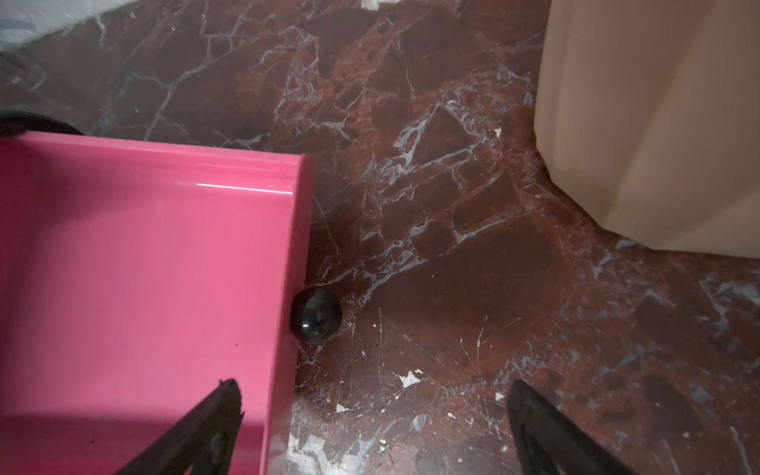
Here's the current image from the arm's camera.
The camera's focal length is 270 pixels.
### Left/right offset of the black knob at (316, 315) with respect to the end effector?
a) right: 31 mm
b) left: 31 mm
b

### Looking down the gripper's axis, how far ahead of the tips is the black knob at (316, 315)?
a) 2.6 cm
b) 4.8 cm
b

